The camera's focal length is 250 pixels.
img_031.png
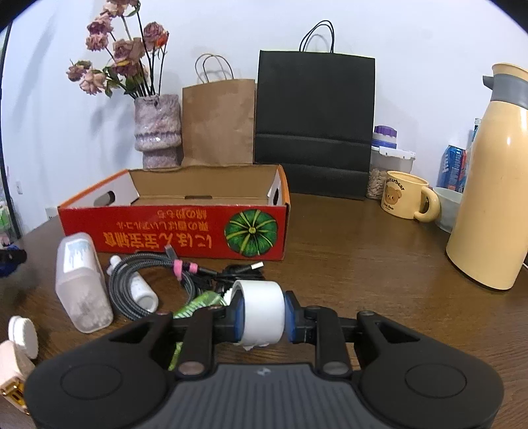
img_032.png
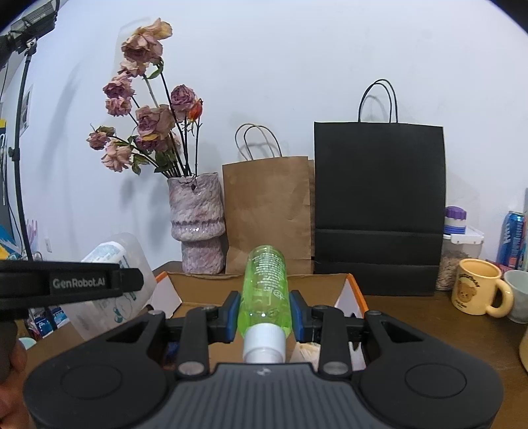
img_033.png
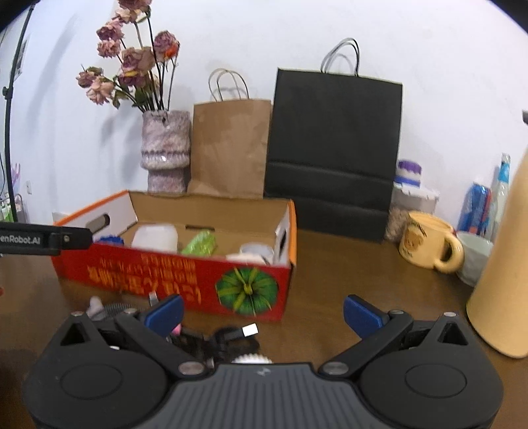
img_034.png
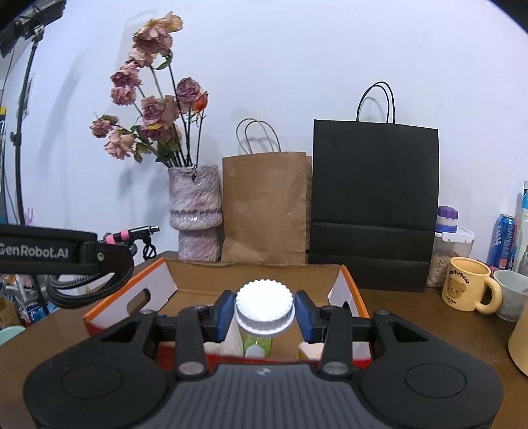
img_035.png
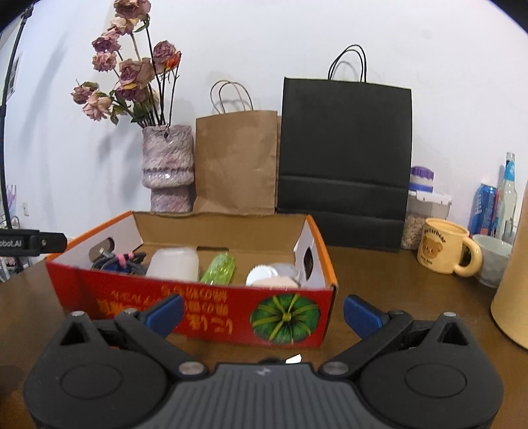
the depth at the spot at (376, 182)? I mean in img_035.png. about 423 millimeters
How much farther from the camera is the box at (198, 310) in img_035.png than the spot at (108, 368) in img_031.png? 160 millimeters
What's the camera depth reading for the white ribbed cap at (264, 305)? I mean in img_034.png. about 138 millimeters
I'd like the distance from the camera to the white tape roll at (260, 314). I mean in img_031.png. about 114 millimeters
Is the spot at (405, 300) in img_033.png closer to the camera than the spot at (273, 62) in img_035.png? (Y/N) Y
